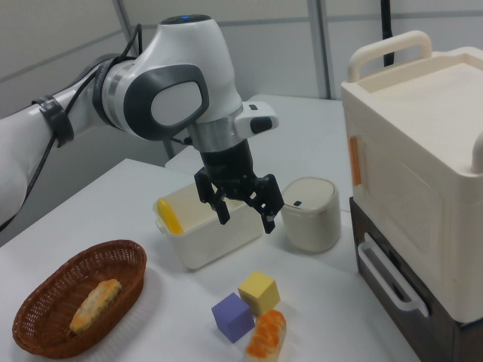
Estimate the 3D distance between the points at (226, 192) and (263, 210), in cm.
6.9
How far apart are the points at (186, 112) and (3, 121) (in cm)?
21.5
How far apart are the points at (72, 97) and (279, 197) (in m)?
0.329
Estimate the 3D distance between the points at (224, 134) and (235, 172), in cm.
6.7
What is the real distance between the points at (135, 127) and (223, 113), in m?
0.127
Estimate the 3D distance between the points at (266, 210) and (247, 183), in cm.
5.4
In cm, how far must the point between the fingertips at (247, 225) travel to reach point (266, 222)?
5.5
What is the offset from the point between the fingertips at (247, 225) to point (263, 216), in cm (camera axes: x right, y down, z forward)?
2.5, -1.8, -5.2
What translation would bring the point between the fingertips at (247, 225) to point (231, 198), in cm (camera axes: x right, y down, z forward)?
-2.6, -4.6, -3.5
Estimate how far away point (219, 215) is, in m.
0.779
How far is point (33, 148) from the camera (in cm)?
56.9
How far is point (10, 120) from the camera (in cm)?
55.0
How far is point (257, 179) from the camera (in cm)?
69.3
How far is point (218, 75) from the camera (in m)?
0.597
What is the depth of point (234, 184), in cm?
71.1
